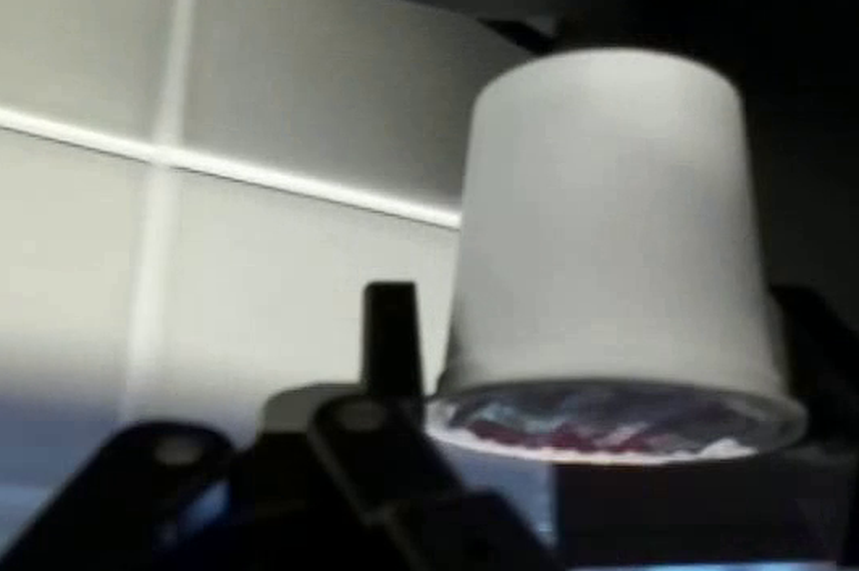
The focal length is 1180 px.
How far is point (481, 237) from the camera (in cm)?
15.9
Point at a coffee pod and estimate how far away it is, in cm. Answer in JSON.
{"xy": [614, 210], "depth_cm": 15.1}
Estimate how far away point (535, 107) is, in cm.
15.8
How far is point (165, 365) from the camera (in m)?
0.345
